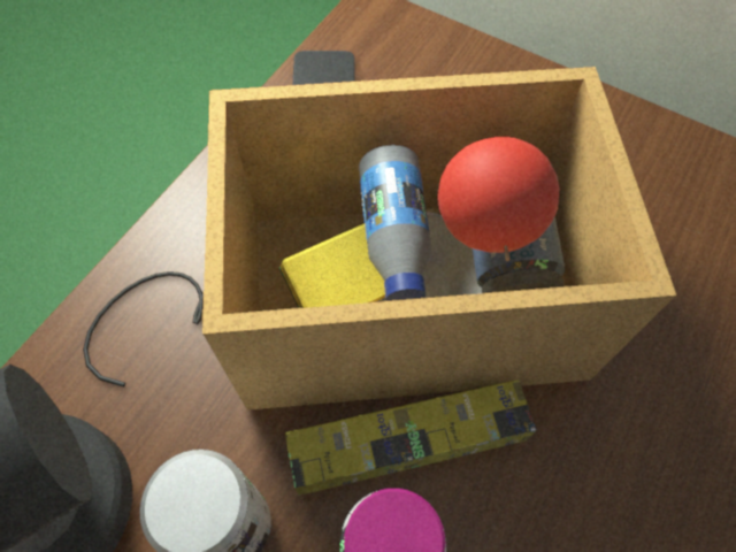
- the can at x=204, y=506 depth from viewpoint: 386 mm
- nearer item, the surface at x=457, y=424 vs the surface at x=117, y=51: the surface at x=457, y=424
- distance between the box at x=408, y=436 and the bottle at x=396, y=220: 169 mm
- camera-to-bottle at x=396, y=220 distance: 465 mm
